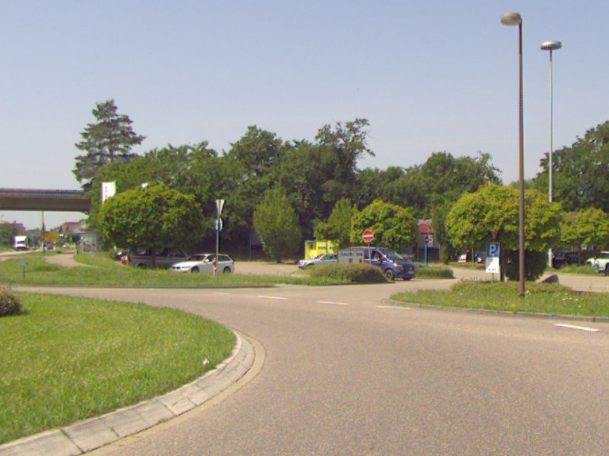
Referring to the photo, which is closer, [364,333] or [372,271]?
[364,333]

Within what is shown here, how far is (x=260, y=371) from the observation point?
910cm

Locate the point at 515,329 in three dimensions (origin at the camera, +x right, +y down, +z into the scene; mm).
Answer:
(3907, 1810, 14347)

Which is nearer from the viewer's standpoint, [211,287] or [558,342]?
[558,342]

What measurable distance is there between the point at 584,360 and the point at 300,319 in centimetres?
702

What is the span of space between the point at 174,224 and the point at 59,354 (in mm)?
39254

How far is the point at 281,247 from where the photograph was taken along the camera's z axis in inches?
2956

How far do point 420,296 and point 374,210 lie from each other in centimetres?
2907

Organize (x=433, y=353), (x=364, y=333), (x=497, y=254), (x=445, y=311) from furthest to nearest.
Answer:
(x=497, y=254)
(x=445, y=311)
(x=364, y=333)
(x=433, y=353)

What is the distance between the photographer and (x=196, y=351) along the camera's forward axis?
381 inches

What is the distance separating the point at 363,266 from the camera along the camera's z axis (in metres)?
39.7

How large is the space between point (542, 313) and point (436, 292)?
4.80 m

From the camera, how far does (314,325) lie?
14.8m

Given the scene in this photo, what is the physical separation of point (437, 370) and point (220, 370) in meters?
2.53

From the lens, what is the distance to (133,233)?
47593mm

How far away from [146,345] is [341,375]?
2.92 m

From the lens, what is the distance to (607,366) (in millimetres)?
9740

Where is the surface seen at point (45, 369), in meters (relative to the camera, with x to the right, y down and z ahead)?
(-2.71, 1.44, 8.21)

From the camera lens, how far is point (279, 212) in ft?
244

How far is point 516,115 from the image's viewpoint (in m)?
23.7

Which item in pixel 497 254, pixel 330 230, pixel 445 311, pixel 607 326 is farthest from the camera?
pixel 330 230

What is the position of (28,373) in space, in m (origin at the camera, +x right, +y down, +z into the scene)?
(-2.83, 1.44, 8.06)

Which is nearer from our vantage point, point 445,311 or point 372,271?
point 445,311
